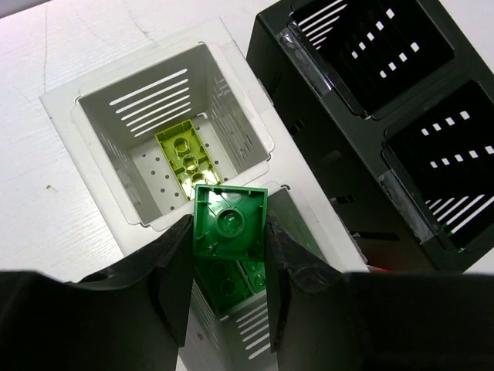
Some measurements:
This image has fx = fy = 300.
Q: How far to the left or right of where the gripper is pointing is the black box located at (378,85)?
A: 12.0 cm to the right.
Q: remaining fingertip advance to the black box?
A: 14.6 cm.
